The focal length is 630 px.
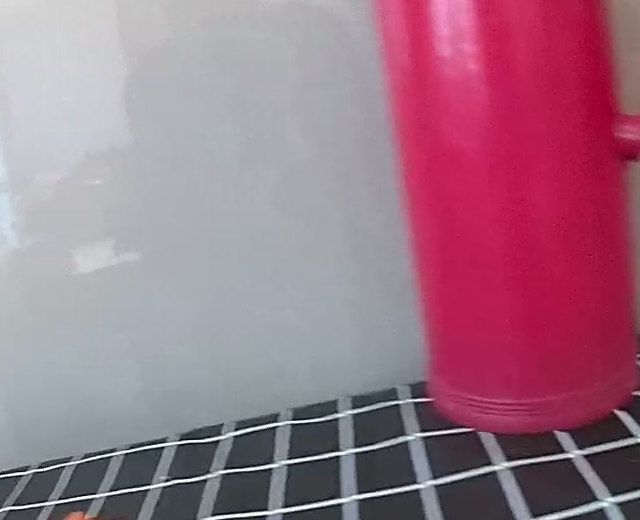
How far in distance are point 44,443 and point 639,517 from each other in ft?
1.396

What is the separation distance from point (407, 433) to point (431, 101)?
7.25 inches

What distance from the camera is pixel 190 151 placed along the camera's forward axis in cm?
41.8

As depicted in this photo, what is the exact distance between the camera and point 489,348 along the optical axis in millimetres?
326

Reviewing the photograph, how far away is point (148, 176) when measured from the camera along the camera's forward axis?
42.1 centimetres

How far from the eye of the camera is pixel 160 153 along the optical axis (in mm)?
419

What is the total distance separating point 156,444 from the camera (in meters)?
0.407

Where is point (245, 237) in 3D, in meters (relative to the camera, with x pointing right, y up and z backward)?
(-0.050, 0.016, -0.428)

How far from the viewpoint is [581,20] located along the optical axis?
28.6 cm

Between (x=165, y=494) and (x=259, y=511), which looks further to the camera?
(x=165, y=494)

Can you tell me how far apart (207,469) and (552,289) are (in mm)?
222

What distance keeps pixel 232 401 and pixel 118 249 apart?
136mm

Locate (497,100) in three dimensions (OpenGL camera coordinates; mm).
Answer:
(83, 81, -298)

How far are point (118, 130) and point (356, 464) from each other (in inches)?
10.62

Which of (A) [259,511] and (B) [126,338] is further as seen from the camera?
(B) [126,338]

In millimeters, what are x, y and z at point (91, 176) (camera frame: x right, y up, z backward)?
(-159, 63, -422)

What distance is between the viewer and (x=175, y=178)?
1.383ft

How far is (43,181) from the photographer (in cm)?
42.2

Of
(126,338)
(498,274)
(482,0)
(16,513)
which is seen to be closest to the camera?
(482,0)

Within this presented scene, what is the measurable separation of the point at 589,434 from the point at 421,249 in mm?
138

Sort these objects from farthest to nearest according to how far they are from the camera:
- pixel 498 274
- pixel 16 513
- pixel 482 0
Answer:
pixel 16 513
pixel 498 274
pixel 482 0

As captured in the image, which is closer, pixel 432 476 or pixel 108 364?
pixel 432 476

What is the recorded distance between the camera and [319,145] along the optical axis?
1.363 feet
